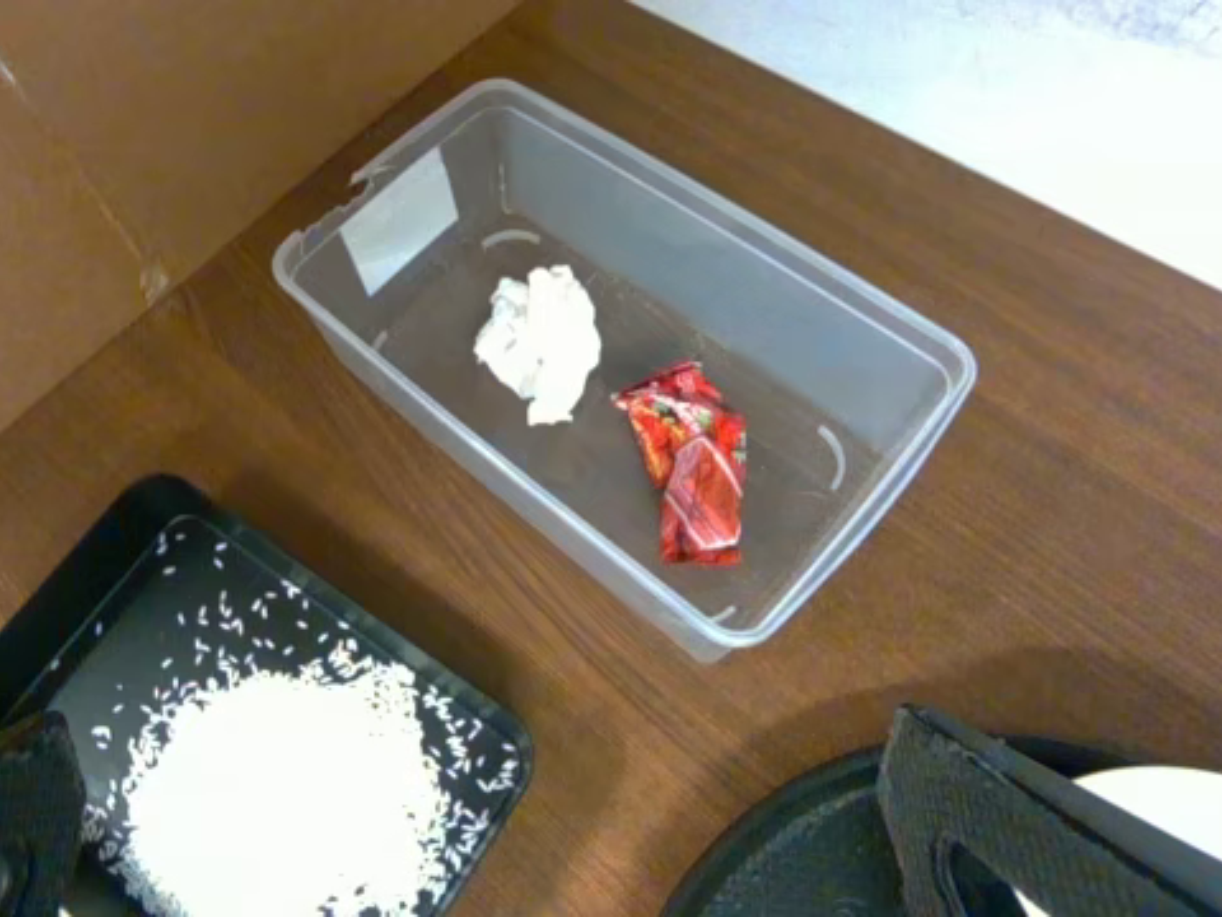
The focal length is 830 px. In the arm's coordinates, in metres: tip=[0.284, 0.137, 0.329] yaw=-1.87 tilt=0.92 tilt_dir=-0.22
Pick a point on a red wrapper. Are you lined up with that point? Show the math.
Red wrapper: pixel (686, 424)
Going straight down, the gripper lands at: (560, 843)
Error right in the picture ≈ 0.073 m
Error up in the picture ≈ 0.204 m
Picture right, in the arm's axes = (cos(yaw), sin(yaw)) = (cos(-1.87), sin(-1.87)) = (-0.295, -0.956)
Picture up, in the arm's axes = (-sin(yaw), cos(yaw)) = (0.956, -0.295)
Move = error right × picture right + error up × picture up = 0.073 × (-0.295, -0.956) + 0.204 × (0.956, -0.295) = (0.173, -0.130) m
Target = tip + move = (0.284, 0.137) + (0.173, -0.130) = (0.457, 0.007) m
Distance to move = √(0.173² + (-0.130)²) = 0.216 m
Lined up (within 0.02 m)? 0.216 ≥ 0.02, so no
